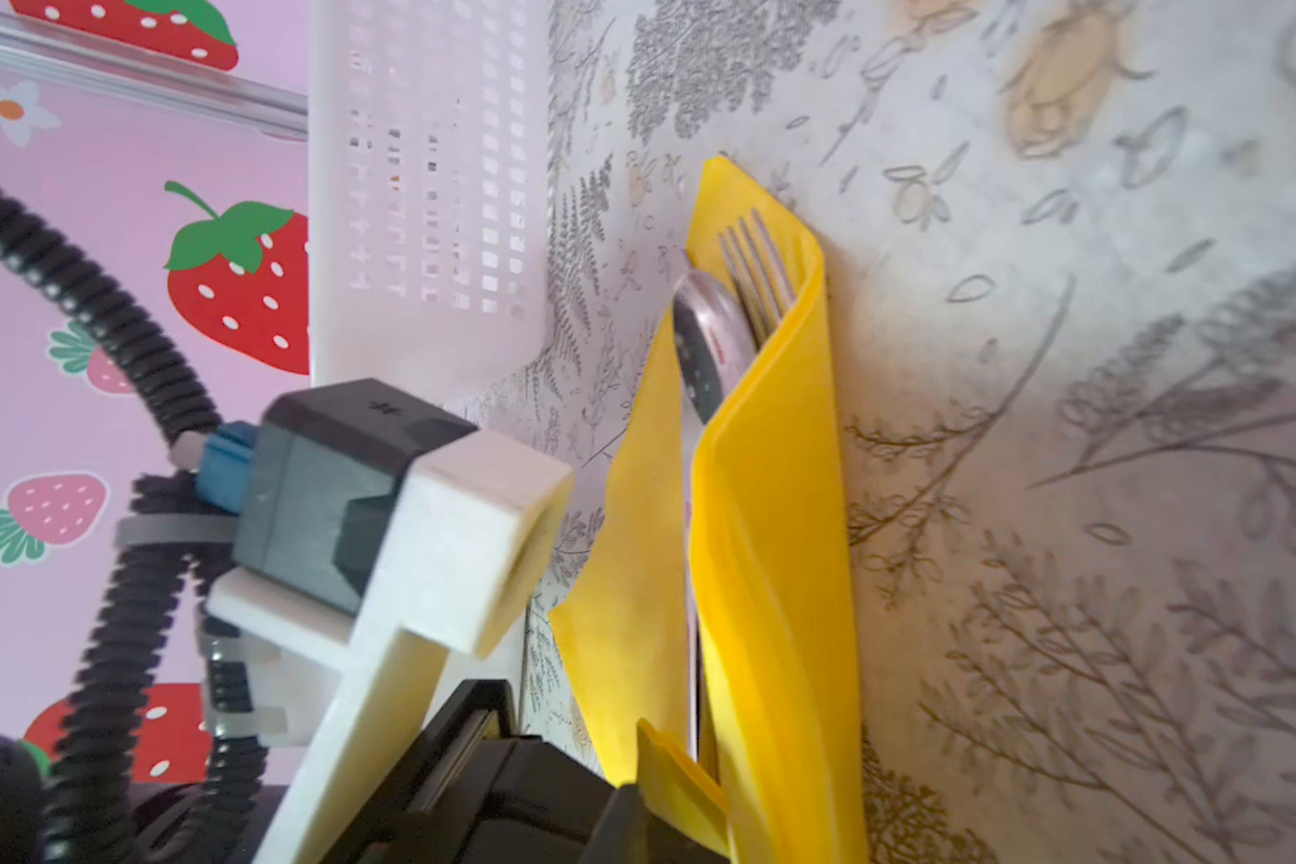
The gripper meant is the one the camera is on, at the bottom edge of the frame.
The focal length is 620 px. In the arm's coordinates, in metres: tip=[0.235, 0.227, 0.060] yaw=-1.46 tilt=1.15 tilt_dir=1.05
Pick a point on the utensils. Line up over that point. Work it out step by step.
Utensils: at (707, 344)
Spot straight below the gripper: (915, 764)
Gap right in the image ≈ -0.046 m
Gap up in the image ≈ 0.087 m
Image right, in the arm's axes = (cos(yaw), sin(yaw)) = (cos(-1.46), sin(-1.46)) = (0.111, -0.994)
Image up, in the arm's axes = (-sin(yaw), cos(yaw)) = (0.994, 0.111)
Move = gap right × image right + gap up × image up = -0.046 × (0.111, -0.994) + 0.087 × (0.994, 0.111) = (0.081, 0.055) m
Goal = tip + move = (0.235, 0.227) + (0.081, 0.055) = (0.316, 0.282) m
Distance to move = √(0.081² + 0.055²) = 0.098 m
Lined up before moving (within 0.02 m)? 0.098 ≥ 0.02, so no
